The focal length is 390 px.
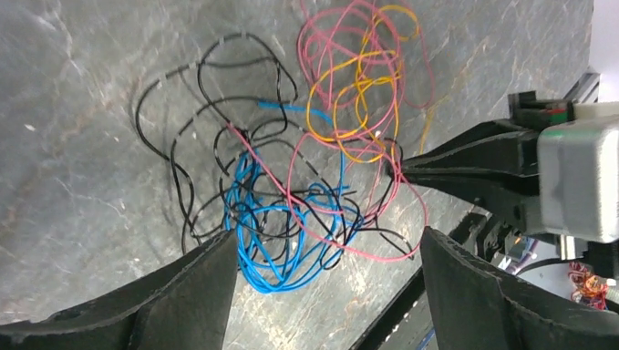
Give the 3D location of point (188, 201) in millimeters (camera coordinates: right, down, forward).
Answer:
(-59, 13, 196)

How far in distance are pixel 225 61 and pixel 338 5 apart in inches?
3.24

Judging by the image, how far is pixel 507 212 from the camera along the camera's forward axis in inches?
8.17

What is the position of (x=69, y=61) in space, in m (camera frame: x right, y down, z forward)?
(-0.089, -0.042, 0.153)

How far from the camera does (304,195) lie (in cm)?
24.6

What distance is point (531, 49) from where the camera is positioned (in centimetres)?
42.0

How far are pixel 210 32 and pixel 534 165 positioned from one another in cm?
16.7

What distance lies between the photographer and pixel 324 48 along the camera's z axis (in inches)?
9.11

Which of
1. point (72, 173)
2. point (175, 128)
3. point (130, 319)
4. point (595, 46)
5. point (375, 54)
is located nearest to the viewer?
point (130, 319)

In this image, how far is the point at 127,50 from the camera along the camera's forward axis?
0.542 feet

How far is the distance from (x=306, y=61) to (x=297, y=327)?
0.175 meters

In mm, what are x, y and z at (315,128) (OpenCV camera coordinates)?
(4, -28, 240)

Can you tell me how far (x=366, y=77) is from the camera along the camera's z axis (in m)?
0.260

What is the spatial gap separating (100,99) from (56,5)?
0.035 metres

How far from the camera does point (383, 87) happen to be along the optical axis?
0.272 metres

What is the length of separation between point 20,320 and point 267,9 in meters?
0.175

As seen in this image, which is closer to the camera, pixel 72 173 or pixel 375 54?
pixel 72 173

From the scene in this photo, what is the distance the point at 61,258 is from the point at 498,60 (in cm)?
38.3

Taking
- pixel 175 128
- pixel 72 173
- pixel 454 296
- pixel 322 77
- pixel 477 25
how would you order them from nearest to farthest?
1. pixel 454 296
2. pixel 72 173
3. pixel 175 128
4. pixel 322 77
5. pixel 477 25

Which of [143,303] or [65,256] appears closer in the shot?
[143,303]

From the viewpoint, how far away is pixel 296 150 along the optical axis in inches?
9.19

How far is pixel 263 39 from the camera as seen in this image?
20.4 centimetres

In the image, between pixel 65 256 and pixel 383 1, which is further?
pixel 383 1
